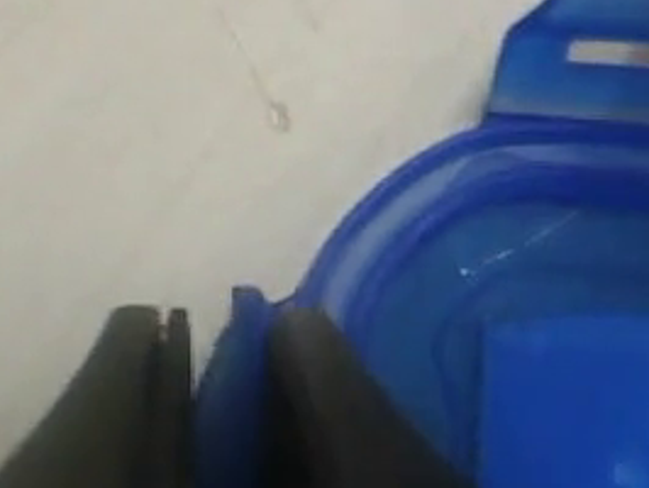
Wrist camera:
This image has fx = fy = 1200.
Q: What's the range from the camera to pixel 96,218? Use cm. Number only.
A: 14.5
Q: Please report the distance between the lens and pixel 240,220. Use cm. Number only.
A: 14.7
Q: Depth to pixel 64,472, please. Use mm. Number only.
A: 83
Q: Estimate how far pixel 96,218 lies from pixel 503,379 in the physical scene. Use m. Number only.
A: 0.051
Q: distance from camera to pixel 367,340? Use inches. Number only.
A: 5.5
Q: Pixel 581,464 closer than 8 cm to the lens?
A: nope
